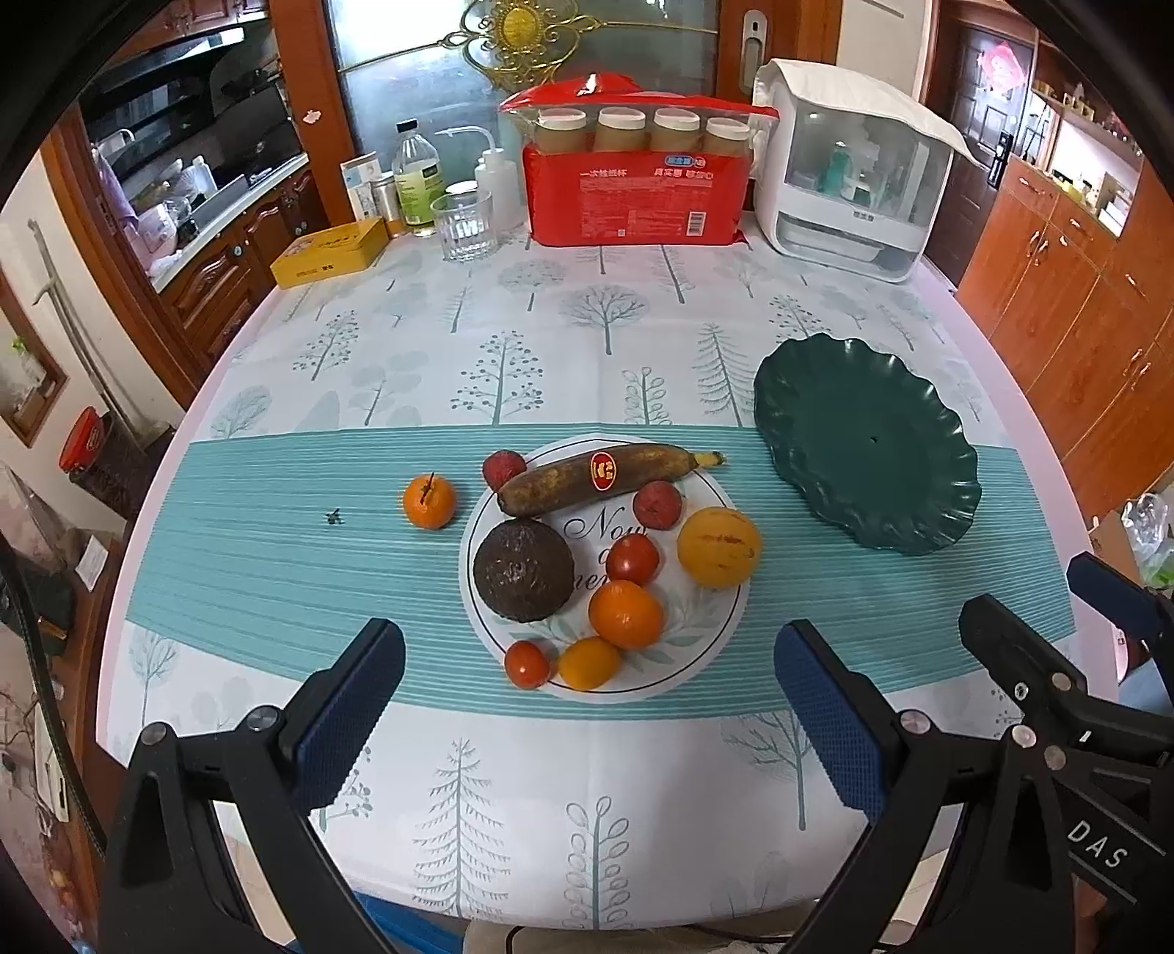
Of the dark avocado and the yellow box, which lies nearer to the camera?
Closer: the dark avocado
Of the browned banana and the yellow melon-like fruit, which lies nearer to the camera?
Closer: the yellow melon-like fruit
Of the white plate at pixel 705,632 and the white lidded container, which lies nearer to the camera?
Closer: the white plate
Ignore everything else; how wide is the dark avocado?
About 60 millimetres.
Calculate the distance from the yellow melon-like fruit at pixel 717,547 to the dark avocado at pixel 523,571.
I'd say 114 millimetres.
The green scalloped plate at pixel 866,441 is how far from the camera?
Estimated at 344 millimetres.
